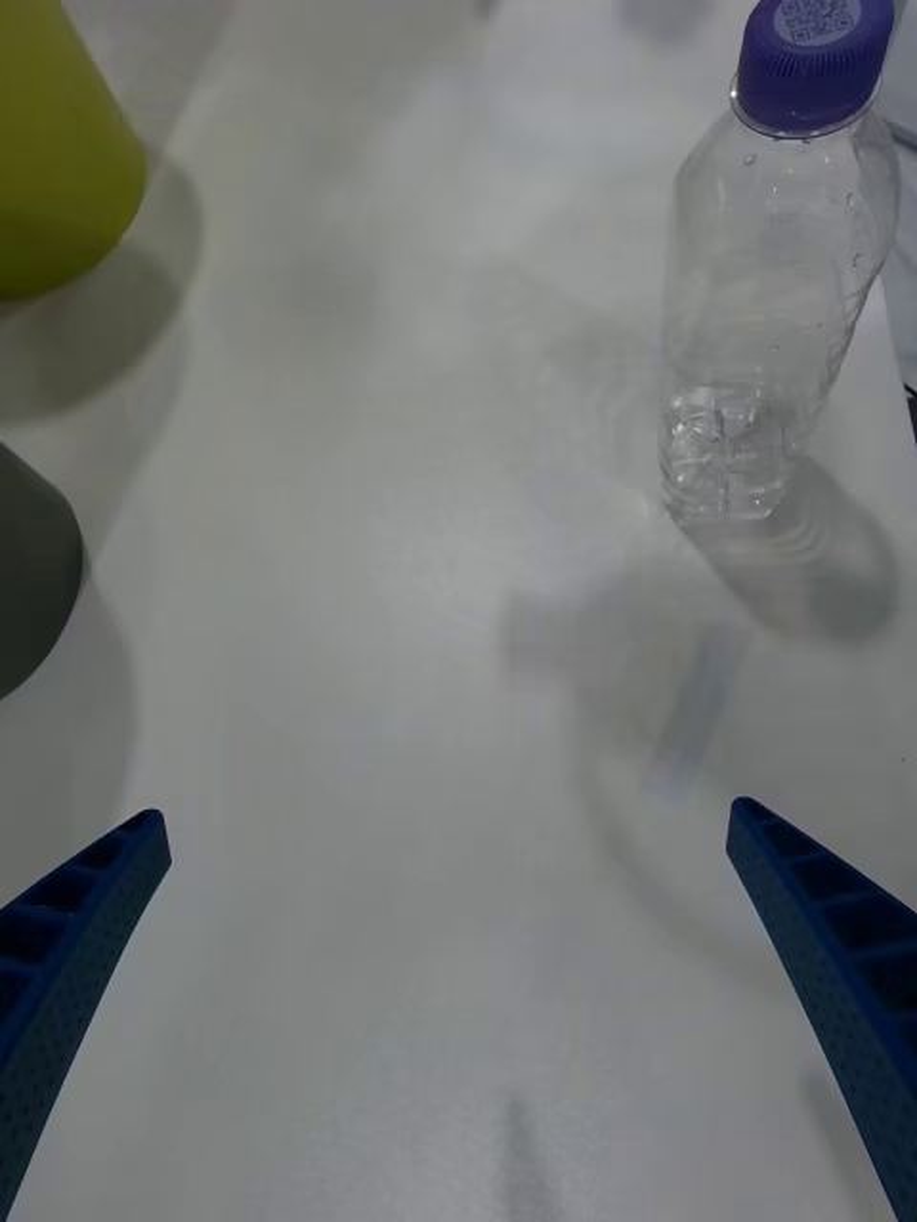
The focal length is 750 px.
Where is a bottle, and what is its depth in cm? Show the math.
Location: (774, 239)
Edges: (670, 251), (881, 266)
Size in the image = sqrt((881 - 670)^2 + (266 - 251)^2) = 212 px
True size ≈ 5.8 cm
Depth = focal length * true size / size in the image = 750 * 5.8 / 212 = 20.5 cm
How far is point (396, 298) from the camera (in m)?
0.426
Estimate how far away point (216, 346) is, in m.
0.444
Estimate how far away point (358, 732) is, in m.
0.359
